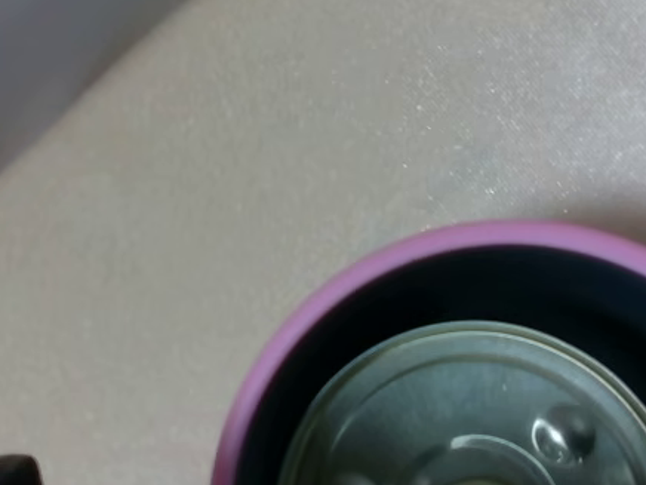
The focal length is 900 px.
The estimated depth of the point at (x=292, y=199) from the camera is 19 cm.
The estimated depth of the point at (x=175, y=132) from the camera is 20 cm.
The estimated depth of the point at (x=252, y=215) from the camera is 20 cm.
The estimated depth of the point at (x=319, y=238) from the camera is 19 cm.
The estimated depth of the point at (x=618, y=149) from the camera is 18 cm.
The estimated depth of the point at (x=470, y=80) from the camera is 19 cm.
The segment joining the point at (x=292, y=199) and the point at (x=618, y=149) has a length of 7 cm.
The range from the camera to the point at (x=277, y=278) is 19 cm.
